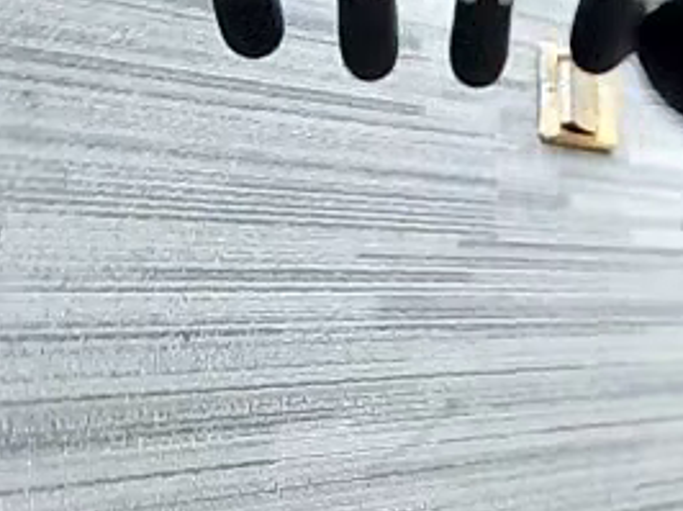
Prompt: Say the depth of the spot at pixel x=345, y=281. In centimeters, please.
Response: 71

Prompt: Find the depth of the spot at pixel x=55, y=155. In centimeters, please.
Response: 62

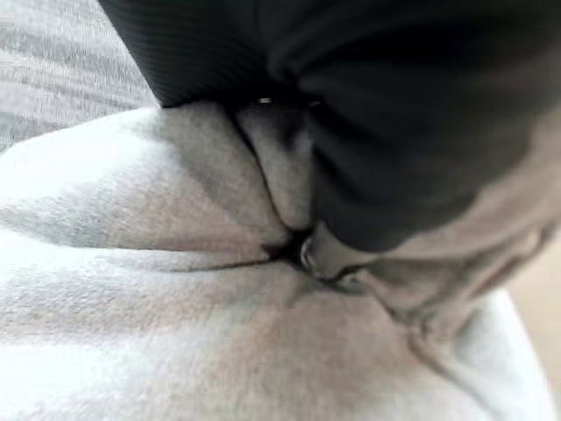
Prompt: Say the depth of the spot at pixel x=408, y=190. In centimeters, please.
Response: 6

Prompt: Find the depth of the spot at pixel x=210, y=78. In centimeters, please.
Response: 8

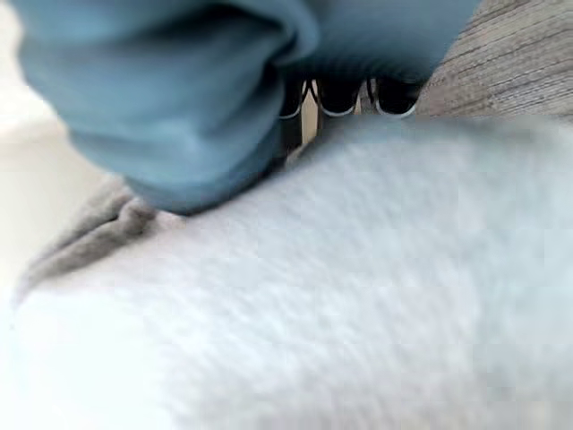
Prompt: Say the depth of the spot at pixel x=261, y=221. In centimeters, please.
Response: 7

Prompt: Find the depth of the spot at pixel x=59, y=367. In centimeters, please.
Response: 7

